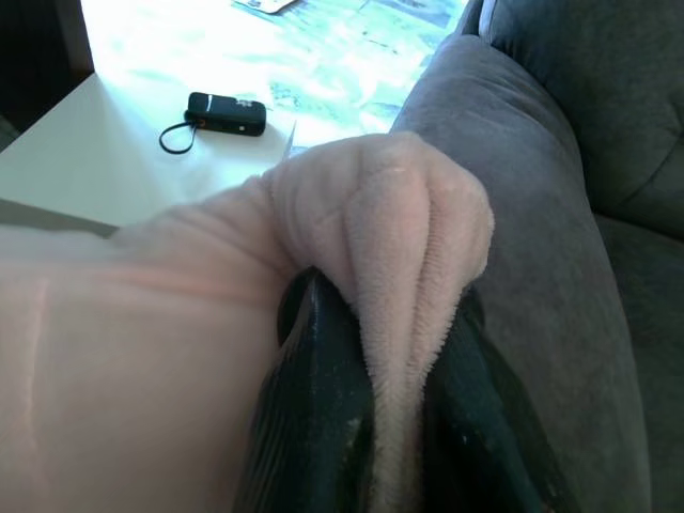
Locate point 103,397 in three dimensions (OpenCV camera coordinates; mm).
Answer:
(-48, 29, 85)

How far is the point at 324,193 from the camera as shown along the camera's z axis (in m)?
0.08

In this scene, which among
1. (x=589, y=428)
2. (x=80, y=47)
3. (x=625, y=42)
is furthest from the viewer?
(x=80, y=47)

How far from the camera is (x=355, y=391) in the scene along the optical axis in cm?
5.6

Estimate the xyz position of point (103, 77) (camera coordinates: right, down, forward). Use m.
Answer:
(-0.404, -0.293, 0.719)

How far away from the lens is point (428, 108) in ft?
1.50

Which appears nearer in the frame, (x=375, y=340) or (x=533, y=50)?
(x=375, y=340)

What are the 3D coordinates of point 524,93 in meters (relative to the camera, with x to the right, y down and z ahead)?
(0.228, -0.202, 0.545)

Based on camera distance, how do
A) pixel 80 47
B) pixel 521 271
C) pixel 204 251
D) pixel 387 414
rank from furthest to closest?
pixel 80 47 → pixel 521 271 → pixel 204 251 → pixel 387 414

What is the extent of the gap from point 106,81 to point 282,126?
296mm

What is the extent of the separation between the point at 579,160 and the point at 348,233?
1.964ft

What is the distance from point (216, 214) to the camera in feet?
0.39

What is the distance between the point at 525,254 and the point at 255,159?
1.596 feet

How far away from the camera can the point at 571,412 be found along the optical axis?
0.24m

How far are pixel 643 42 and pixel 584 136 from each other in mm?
126

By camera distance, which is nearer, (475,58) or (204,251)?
(204,251)

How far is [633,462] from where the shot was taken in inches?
10.31

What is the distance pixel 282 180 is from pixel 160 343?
0.05 meters

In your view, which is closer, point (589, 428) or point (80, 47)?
point (589, 428)

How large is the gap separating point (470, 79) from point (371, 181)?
0.52m

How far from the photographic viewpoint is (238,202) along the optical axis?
115 millimetres

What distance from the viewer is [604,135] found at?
59.3 centimetres

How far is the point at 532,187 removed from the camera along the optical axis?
1.205 ft
